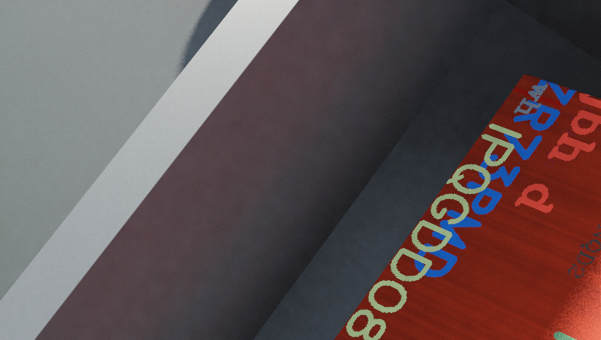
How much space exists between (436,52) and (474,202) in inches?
2.04

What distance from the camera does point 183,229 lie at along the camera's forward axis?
0.287 m

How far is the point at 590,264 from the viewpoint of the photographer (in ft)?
1.256

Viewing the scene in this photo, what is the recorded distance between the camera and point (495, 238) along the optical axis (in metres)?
0.401

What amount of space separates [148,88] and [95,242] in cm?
24.7

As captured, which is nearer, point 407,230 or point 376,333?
point 376,333

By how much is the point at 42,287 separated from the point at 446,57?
243 millimetres

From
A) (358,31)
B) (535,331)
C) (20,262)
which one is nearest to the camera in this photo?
(358,31)

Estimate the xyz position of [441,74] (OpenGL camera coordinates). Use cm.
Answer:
(4.6, 3.1, -47.3)

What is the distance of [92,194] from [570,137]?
196 mm

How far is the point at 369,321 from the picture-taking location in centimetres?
40.4

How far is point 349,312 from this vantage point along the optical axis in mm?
463

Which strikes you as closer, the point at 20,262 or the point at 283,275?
the point at 283,275

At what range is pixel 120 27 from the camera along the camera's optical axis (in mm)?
495

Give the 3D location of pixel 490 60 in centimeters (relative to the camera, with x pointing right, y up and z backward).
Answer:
(6.4, 3.7, -48.9)

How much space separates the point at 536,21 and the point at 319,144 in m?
0.159

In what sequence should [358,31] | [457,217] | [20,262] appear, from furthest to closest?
[20,262], [457,217], [358,31]

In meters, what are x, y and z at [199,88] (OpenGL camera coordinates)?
(-0.018, 0.014, -0.254)

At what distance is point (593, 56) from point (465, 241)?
115mm

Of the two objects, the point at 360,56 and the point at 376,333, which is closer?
the point at 360,56

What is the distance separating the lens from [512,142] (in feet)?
1.369

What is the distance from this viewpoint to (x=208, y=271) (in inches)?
13.13

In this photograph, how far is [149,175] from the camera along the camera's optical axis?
249 mm
